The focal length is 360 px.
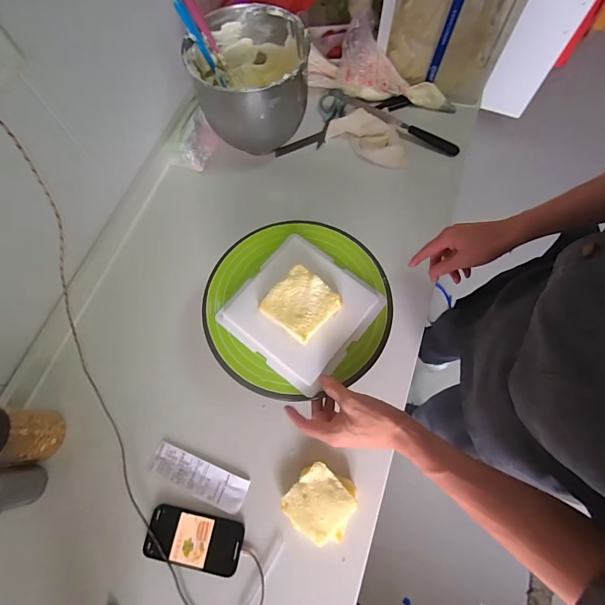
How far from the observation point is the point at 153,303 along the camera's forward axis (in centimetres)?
76.1

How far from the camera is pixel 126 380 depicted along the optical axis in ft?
2.164

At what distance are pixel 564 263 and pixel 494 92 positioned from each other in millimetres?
1659

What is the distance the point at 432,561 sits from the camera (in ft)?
3.926

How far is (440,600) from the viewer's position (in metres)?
1.165

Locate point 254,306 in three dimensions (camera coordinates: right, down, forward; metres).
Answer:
(-0.074, 0.007, 0.548)

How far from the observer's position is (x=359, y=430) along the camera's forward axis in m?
0.435

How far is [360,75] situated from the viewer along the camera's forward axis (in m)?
0.826

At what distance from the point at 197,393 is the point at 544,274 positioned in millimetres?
618

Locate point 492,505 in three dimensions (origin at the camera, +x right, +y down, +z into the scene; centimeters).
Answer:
(18.5, 19.8, 34.7)

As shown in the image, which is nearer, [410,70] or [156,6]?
[156,6]

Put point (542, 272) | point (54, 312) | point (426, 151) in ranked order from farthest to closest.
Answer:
point (426, 151), point (54, 312), point (542, 272)

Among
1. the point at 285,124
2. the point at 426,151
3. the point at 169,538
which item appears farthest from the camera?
the point at 426,151

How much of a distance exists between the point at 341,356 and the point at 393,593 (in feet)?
3.707

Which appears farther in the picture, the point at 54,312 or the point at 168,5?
the point at 168,5

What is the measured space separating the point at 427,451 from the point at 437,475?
1.00 inches

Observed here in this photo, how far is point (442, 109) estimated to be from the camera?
84.3 centimetres

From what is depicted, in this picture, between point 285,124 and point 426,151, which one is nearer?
point 285,124

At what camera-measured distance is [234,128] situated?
0.672m

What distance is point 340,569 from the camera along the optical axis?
543 mm

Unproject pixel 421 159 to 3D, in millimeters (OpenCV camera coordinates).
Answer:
(265, -320, 796)

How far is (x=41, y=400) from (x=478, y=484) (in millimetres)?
672

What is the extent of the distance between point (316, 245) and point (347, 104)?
1.446 ft
